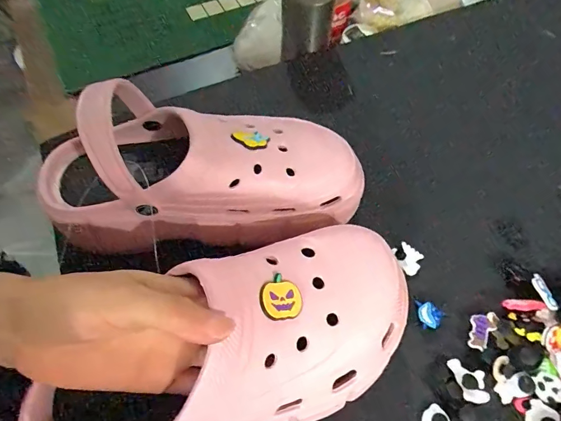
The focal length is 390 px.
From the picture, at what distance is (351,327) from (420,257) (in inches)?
5.16

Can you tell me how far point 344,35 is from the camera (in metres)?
0.541

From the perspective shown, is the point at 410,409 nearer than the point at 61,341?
No

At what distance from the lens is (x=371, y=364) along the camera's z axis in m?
0.250

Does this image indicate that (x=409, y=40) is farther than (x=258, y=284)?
Yes

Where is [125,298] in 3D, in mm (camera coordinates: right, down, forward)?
(-77, 44, 196)

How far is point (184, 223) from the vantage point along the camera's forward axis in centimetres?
30.8

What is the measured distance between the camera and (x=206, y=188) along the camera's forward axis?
27.8cm

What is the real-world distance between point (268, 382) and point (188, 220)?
138 mm

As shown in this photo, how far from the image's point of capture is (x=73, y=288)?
0.204m

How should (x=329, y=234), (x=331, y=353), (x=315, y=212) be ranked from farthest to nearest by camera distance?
(x=315, y=212)
(x=329, y=234)
(x=331, y=353)

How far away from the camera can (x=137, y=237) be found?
31.3 cm

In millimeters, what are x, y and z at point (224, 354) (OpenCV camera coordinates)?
(-31, 78, 213)

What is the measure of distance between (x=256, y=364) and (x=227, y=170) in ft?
0.428

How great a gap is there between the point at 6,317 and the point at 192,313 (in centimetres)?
10.3

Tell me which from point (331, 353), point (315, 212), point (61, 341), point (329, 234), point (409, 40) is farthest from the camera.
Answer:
point (409, 40)

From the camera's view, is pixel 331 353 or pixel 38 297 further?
pixel 331 353

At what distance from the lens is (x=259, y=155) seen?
0.295 m

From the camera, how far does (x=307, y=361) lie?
233mm

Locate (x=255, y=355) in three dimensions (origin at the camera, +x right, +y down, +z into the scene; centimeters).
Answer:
(-1.4, 8.1, 22.1)

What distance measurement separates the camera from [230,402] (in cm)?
21.9

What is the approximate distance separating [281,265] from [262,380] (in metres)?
0.069

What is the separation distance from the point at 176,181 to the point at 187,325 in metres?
0.110
